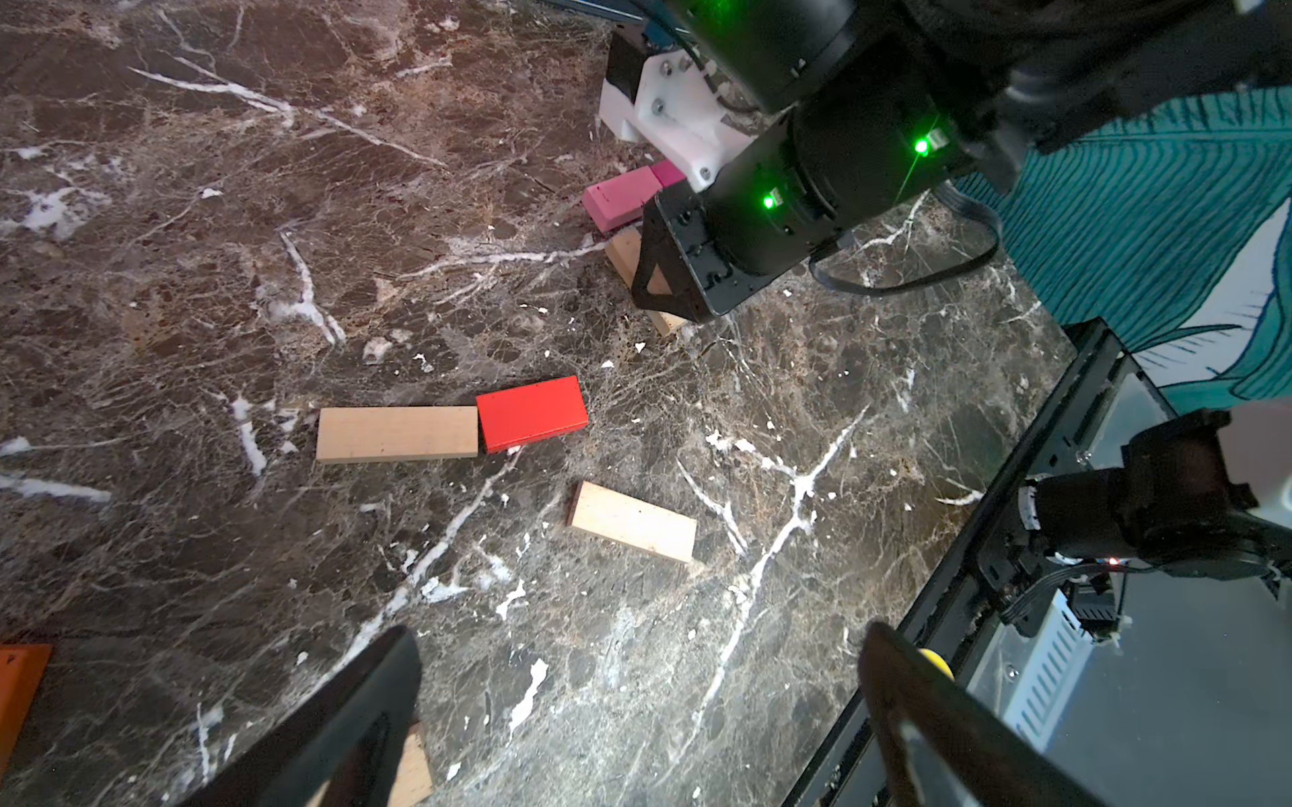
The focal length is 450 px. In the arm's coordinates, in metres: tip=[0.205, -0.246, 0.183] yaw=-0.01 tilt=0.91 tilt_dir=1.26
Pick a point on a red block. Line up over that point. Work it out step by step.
Red block: pixel (531, 414)
Where the gripper would land: (522, 611)
Offset right in the picture ≈ -0.006 m
Offset up in the picture ≈ 0.099 m
Picture right, in the arm's axes = (cos(yaw), sin(yaw)) = (cos(-0.01), sin(-0.01)) = (1.000, -0.010)
Picture up, in the arm's axes = (-sin(yaw), cos(yaw)) = (0.010, 1.000)
Move = offset right × picture right + offset up × picture up = -0.006 × (1.000, -0.010) + 0.099 × (0.010, 1.000) = (-0.005, 0.099) m
Goal = tip + move = (0.205, -0.246) + (-0.005, 0.099) = (0.200, -0.147) m
Length of the move = √((-0.005)² + 0.099²) = 0.099 m
Lined up to begin with (within 0.02 m)? 0.099 ≥ 0.02, so no
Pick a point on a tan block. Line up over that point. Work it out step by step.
Tan block: pixel (398, 433)
Where the gripper would land: (522, 611)
Offset right in the picture ≈ -0.073 m
Offset up in the picture ≈ 0.082 m
Picture right, in the arm's axes = (cos(yaw), sin(yaw)) = (cos(-0.01), sin(-0.01)) = (1.000, -0.010)
Picture up, in the arm's axes = (-sin(yaw), cos(yaw)) = (0.010, 1.000)
Move = offset right × picture right + offset up × picture up = -0.073 × (1.000, -0.010) + 0.082 × (0.010, 1.000) = (-0.072, 0.083) m
Goal = tip + move = (0.205, -0.246) + (-0.072, 0.083) = (0.133, -0.163) m
Length of the move = √((-0.072)² + 0.083²) = 0.110 m
Lined up to begin with (within 0.02 m)? 0.110 ≥ 0.02, so no
